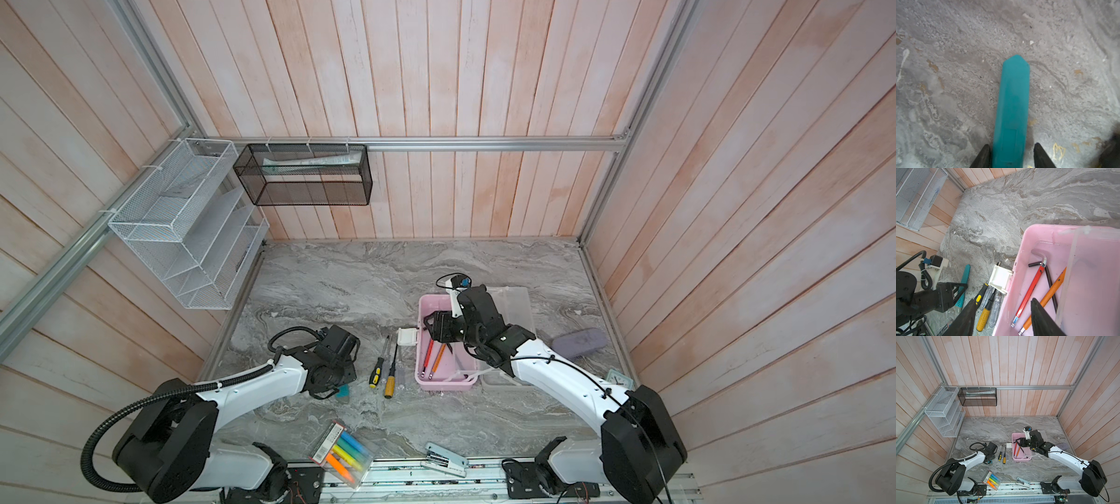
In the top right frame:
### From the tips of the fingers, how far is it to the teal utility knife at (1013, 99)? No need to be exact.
4 centimeters

